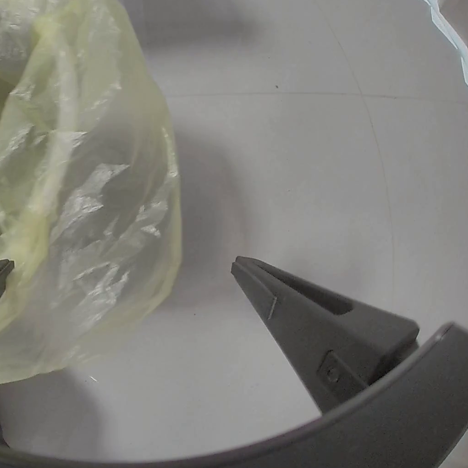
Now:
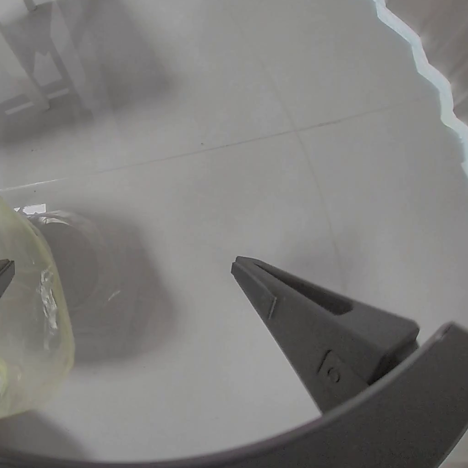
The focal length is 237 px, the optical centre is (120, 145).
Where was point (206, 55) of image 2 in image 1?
[279, 10]
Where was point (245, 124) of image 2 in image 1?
[315, 78]
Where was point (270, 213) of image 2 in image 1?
[336, 166]
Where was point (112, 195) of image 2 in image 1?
[181, 120]
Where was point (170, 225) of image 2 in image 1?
[240, 159]
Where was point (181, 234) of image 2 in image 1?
[250, 170]
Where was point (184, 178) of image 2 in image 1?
[257, 115]
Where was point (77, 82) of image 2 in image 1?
[149, 12]
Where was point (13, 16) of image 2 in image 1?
out of view
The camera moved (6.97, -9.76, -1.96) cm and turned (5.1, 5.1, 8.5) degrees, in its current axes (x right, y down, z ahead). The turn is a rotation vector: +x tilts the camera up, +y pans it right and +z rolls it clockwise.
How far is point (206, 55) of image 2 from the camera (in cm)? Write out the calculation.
Same point in image 1: (279, 10)
Lens distortion: too large to triangulate
Estimated depth ≈ 47.2 cm
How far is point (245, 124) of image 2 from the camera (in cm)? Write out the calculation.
Same point in image 1: (315, 78)
Lens distortion: too large to triangulate
Estimated depth ≈ 40.2 cm
